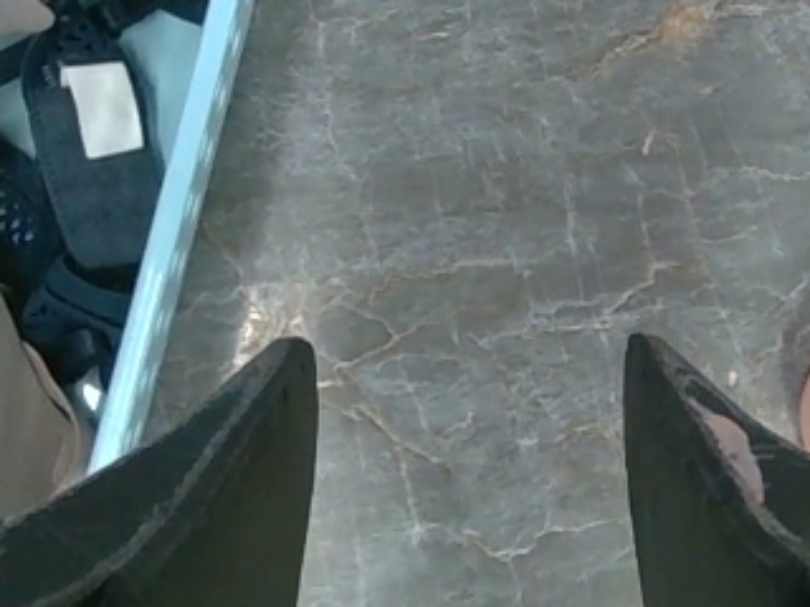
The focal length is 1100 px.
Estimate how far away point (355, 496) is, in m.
0.305
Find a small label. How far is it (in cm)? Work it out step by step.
Pixel: (110, 117)
Opposite edges: (91, 64), (118, 153)
Apparent size = √((118 − 91)² + (153 − 64)²) = 93 px
Real size ≈ 2.4 cm
Depth = focal length × real size ÷ apparent size = 1100 × 2.4 ÷ 93 = 28.4 cm
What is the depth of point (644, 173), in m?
0.319
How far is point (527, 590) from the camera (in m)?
0.308
